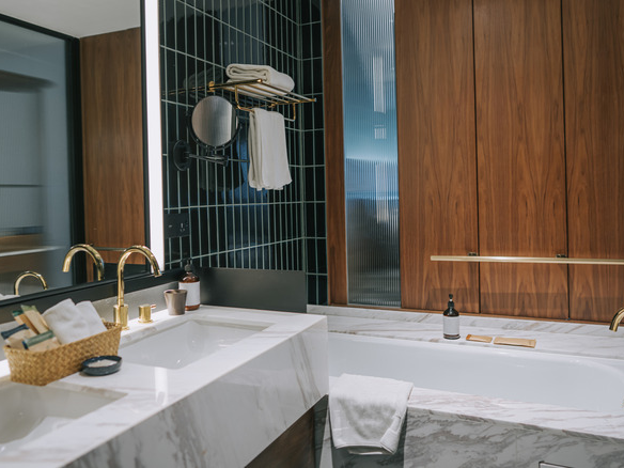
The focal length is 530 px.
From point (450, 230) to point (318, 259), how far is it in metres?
0.81

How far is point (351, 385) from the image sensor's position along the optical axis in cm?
192

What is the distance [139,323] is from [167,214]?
52 centimetres

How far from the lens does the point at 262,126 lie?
8.55ft

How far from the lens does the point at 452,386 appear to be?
2.49 m

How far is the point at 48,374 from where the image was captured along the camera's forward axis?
1151 millimetres

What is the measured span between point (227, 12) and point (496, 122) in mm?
1468

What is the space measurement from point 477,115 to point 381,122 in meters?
0.52

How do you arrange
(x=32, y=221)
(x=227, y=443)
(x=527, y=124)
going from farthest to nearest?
(x=527, y=124)
(x=32, y=221)
(x=227, y=443)

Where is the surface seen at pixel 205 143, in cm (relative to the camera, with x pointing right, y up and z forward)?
(-45, 38, 224)

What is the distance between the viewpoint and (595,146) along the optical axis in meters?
2.60

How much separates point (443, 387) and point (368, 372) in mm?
371

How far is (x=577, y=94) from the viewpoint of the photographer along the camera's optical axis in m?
2.62

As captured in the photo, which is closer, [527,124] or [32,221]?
[32,221]

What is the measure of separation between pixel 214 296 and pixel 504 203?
1.63m

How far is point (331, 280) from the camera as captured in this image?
10.6 ft

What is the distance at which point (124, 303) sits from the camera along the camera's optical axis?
1718 mm

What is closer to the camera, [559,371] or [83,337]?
[83,337]

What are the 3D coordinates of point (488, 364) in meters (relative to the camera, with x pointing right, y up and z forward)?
(0.80, -0.59, 2.42)

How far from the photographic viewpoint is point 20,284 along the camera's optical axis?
142 centimetres

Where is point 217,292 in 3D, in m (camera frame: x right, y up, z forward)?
(-0.36, -0.22, 2.00)

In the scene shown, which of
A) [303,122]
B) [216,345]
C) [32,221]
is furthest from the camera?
[303,122]

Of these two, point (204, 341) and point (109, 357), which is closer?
point (109, 357)
